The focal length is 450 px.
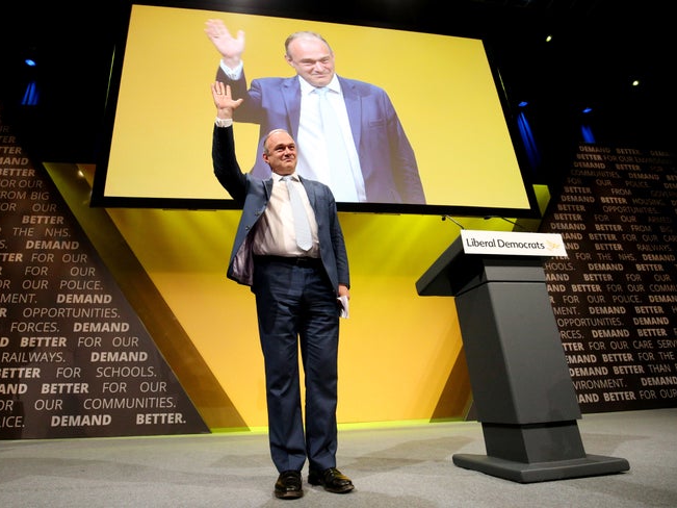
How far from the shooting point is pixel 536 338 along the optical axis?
1.55 meters

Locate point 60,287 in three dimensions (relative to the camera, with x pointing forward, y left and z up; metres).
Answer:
(3.35, 2.11, -0.26)

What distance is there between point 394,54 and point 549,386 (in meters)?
3.34

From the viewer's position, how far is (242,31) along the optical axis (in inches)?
147

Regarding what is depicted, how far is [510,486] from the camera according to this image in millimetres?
1329

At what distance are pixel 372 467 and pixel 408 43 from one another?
3652 mm

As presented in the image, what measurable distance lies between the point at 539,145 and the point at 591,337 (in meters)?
2.04

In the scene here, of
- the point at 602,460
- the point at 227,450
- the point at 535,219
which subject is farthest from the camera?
the point at 535,219

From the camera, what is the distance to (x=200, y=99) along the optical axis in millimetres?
3459

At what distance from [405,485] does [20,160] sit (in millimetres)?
3921

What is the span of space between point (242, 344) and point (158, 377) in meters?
0.66

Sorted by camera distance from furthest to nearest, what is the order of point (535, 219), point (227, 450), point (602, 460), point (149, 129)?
point (535, 219) → point (149, 129) → point (227, 450) → point (602, 460)

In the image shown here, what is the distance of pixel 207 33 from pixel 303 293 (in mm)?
3043

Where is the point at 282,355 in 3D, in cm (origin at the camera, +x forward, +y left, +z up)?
(154, 19, -35)

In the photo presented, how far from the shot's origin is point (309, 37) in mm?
3806

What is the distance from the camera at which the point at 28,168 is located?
3.64m

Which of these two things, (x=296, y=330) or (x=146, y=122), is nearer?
(x=296, y=330)

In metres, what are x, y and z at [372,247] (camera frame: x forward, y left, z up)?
(3.95, -0.30, 0.06)

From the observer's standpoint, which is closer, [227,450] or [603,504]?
[603,504]

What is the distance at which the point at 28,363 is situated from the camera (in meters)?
3.14

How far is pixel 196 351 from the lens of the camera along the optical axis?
3466 mm

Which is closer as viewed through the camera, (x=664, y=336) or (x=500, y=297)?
(x=500, y=297)

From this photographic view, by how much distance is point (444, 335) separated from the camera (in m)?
3.89
